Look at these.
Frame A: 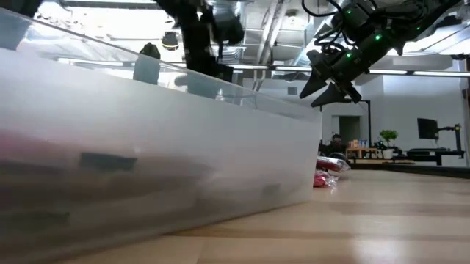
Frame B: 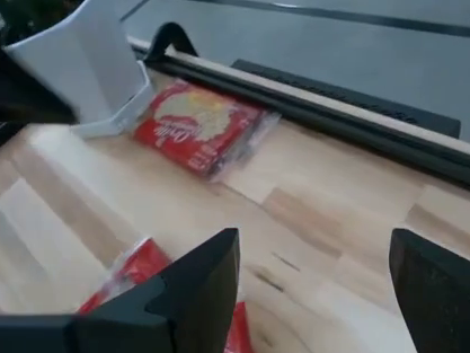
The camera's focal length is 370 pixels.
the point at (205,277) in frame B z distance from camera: 74 mm.
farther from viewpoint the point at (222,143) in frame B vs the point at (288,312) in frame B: The point at (222,143) in frame B.
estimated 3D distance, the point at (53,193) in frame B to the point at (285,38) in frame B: 1827 mm.
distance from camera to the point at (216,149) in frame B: 382 mm.
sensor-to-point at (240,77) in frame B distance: 444 mm.
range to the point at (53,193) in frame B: 466 mm.
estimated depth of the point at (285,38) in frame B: 2036 mm.
